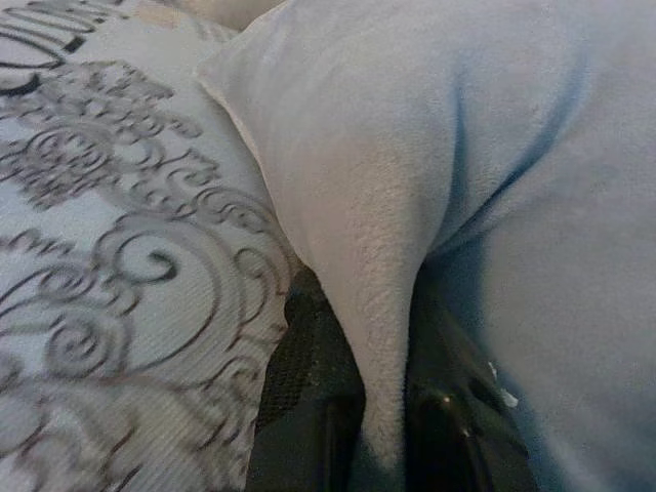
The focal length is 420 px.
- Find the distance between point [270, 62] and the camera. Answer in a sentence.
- The camera is 0.165 meters from point [270, 62].
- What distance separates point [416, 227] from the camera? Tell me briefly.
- Looks like 0.072 meters.
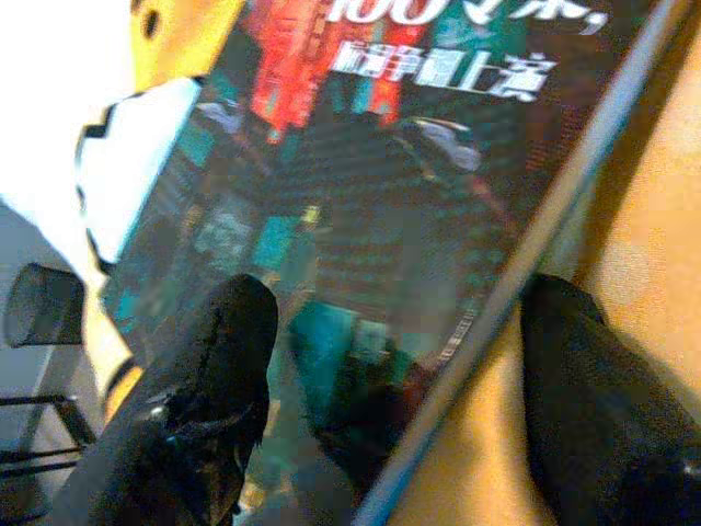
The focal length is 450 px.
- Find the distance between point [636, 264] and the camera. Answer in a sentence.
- The camera is 0.089 meters from point [636, 264].
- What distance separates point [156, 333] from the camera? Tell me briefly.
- Looks like 0.157 meters.
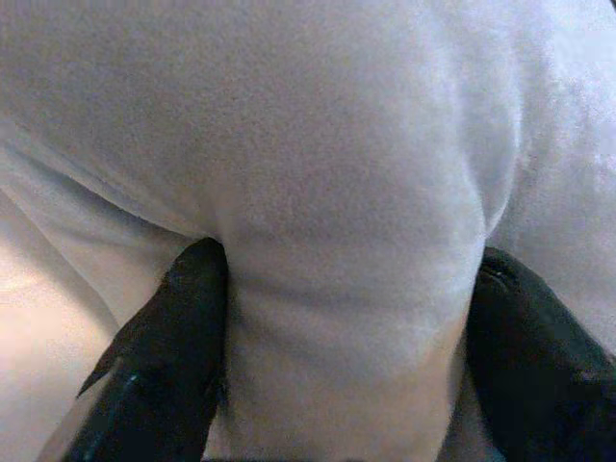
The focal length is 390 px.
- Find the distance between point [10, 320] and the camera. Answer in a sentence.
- The camera is 0.129 meters from point [10, 320].
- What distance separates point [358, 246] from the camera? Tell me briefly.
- Looks like 0.064 meters.
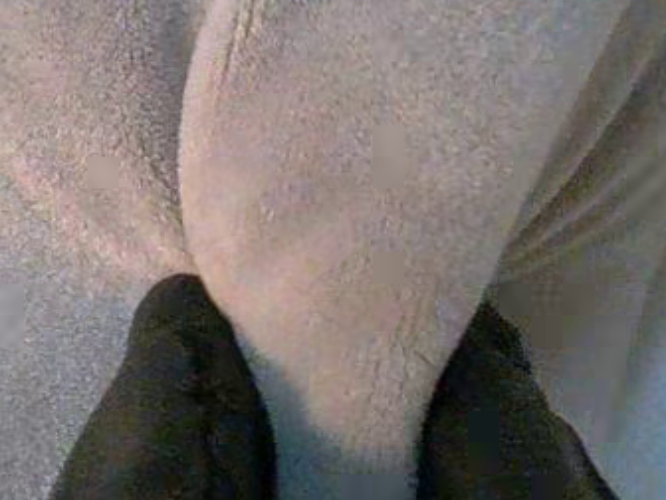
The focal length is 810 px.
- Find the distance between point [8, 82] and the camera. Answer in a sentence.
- The camera is 0.091 meters from point [8, 82].
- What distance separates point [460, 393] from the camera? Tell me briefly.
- Looks like 0.068 meters.
